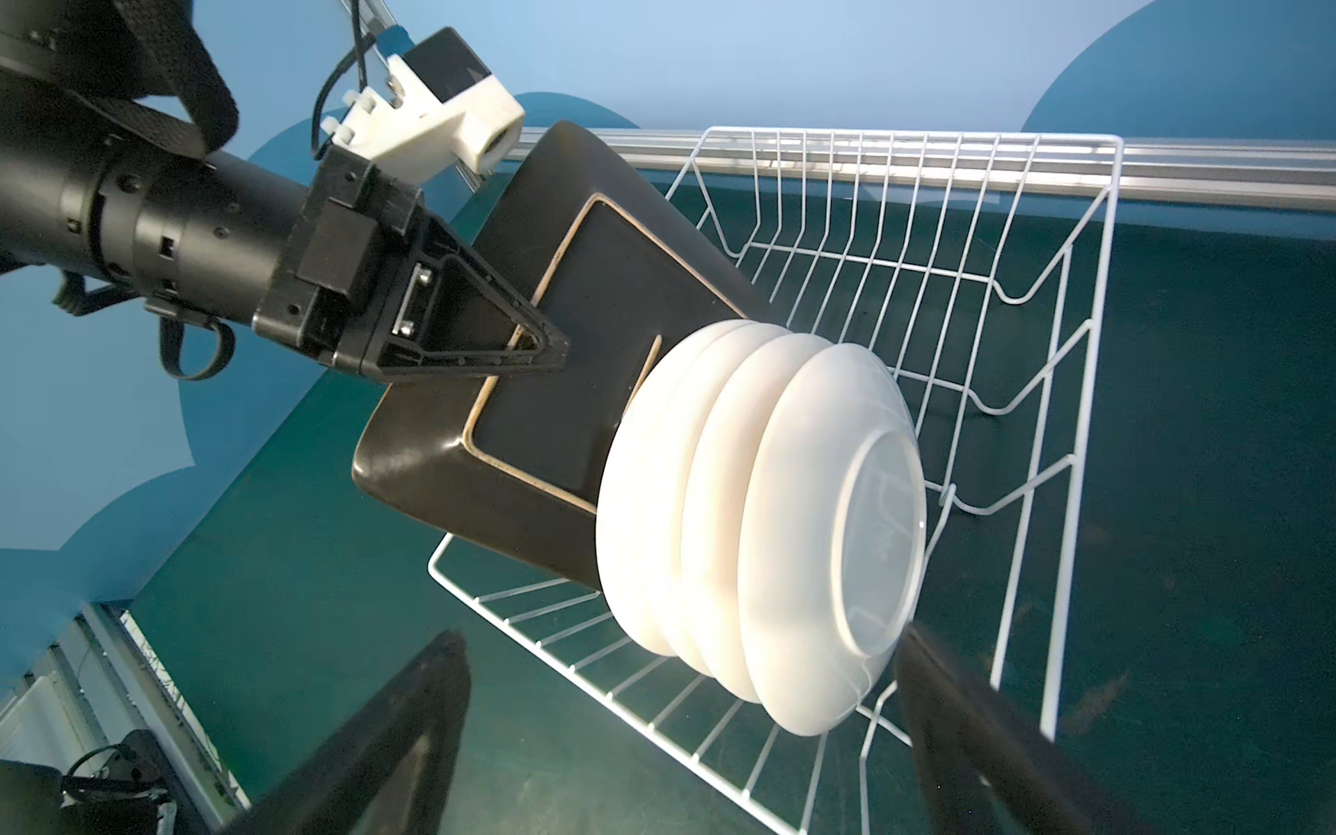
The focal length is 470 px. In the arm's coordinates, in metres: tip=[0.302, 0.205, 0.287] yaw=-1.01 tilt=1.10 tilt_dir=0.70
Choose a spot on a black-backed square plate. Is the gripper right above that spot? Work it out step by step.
Black-backed square plate: pixel (578, 289)
Spot straight below the gripper: (756, 696)
Error right in the picture ≈ -0.060 m
Error up in the picture ≈ 0.160 m
Picture right, in the arm's axes = (cos(yaw), sin(yaw)) = (cos(-1.01), sin(-1.01)) = (0.532, -0.847)
Picture up, in the arm's axes = (-sin(yaw), cos(yaw)) = (0.847, 0.532)
Move = error right × picture right + error up × picture up = -0.060 × (0.532, -0.847) + 0.160 × (0.847, 0.532) = (0.104, 0.136) m
New position = tip + move = (0.302, 0.205) + (0.104, 0.136) = (0.406, 0.341) m
Length of the move = √(0.104² + 0.136²) = 0.171 m
Lined up (within 0.02 m)? 0.171 ≥ 0.02, so no
